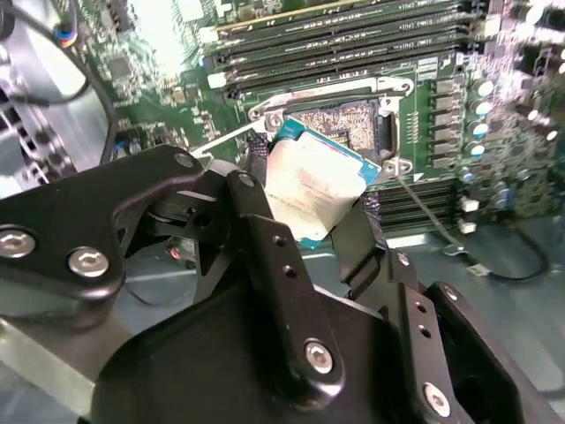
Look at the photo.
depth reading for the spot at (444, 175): 247 millimeters
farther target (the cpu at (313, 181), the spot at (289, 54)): the spot at (289, 54)
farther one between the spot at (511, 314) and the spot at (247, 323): the spot at (511, 314)
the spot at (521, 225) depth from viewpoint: 262 millimeters
